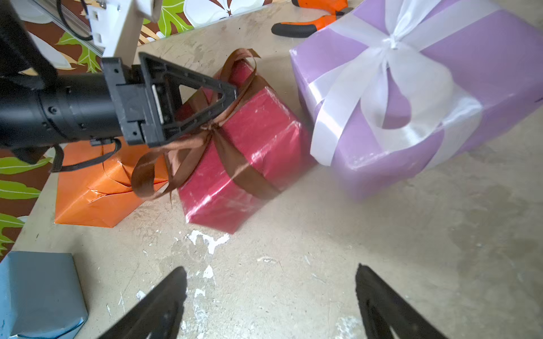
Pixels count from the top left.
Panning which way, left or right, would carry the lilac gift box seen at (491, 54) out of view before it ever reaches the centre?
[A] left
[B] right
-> A
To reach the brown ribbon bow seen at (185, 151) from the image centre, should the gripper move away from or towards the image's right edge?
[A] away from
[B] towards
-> A
